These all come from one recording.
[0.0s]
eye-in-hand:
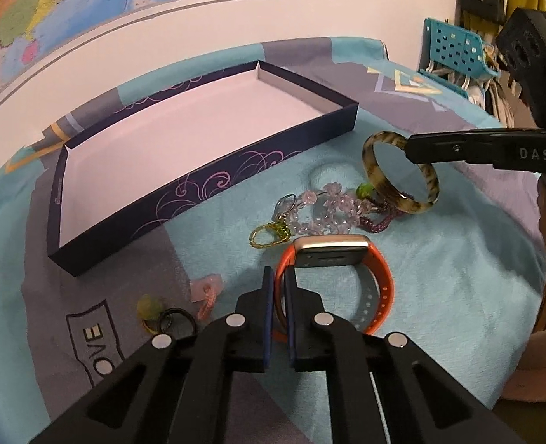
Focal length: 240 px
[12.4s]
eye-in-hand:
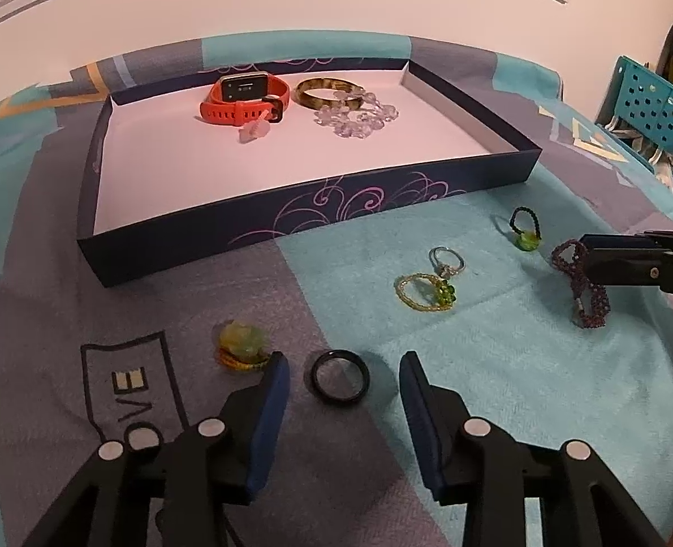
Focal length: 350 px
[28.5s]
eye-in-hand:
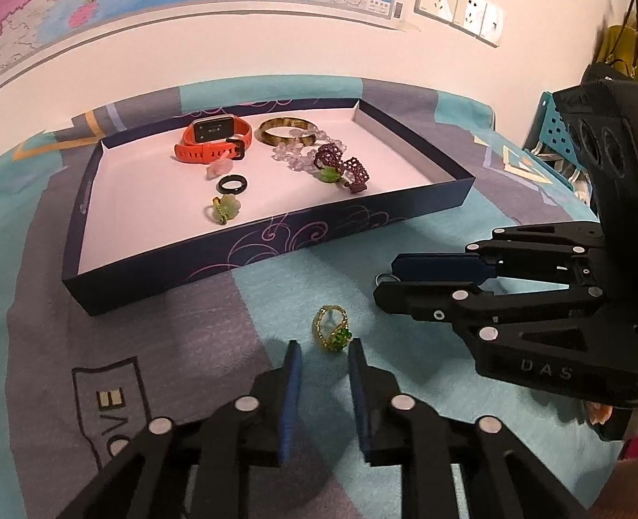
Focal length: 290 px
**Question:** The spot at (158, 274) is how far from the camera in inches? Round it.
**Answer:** about 5 inches

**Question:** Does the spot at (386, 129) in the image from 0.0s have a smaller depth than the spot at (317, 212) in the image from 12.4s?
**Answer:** nope

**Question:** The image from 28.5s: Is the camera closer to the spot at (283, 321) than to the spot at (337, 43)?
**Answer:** yep

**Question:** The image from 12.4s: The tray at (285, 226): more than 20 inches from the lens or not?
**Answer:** nope

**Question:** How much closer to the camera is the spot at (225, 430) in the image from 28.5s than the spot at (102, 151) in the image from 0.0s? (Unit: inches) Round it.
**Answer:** 6 inches

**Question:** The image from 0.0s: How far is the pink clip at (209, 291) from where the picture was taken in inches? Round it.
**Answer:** about 5 inches

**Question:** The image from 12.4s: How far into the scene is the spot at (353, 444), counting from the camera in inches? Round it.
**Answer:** about 4 inches

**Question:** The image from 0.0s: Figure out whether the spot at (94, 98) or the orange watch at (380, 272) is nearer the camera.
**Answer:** the orange watch at (380, 272)

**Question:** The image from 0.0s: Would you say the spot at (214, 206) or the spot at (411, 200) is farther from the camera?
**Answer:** the spot at (214, 206)

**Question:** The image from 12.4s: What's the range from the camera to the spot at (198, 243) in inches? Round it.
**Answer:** about 6 inches

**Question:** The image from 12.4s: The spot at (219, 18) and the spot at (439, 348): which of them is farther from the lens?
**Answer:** the spot at (219, 18)

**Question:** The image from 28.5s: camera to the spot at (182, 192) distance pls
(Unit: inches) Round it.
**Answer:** about 8 inches

